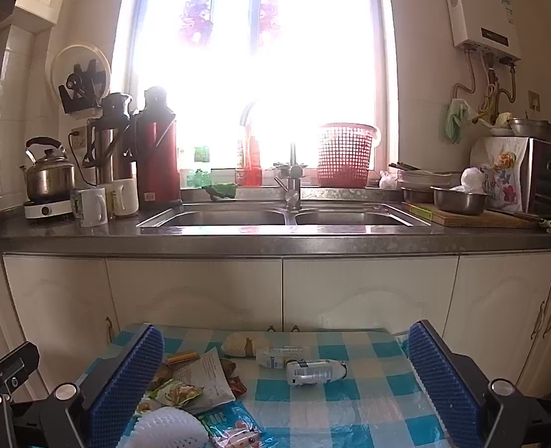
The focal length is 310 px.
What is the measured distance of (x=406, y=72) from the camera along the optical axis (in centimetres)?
100.9

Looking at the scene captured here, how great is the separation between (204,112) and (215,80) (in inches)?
5.87

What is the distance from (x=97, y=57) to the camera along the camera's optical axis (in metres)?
0.93

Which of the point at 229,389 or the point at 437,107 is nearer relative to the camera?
the point at 229,389

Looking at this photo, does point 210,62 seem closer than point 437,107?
No

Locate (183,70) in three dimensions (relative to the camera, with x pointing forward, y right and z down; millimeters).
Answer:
(1162, -401, -663)

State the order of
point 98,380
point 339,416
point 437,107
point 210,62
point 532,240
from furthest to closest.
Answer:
point 210,62 > point 437,107 > point 532,240 > point 339,416 > point 98,380

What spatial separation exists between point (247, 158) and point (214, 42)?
558 mm

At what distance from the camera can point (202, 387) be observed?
39.7 centimetres

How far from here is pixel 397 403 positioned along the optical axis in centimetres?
38.8

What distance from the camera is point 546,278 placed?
23.96 inches

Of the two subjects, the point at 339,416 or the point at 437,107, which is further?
the point at 437,107

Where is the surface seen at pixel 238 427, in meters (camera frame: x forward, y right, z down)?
(0.342, -0.052, 0.271)

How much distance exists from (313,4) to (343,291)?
1.21m

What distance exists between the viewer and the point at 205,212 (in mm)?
987

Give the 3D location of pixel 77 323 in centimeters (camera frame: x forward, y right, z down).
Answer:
(65.4, -52.8, 25.4)

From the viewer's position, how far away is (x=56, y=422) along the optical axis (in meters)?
0.05

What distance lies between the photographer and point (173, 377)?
1.466 feet

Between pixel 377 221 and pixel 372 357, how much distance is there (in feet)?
1.58

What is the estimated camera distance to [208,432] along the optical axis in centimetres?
32.8

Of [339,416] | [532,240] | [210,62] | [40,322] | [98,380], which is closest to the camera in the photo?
[98,380]

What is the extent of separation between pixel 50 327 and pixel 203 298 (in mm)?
510

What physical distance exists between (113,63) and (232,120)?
58.1cm
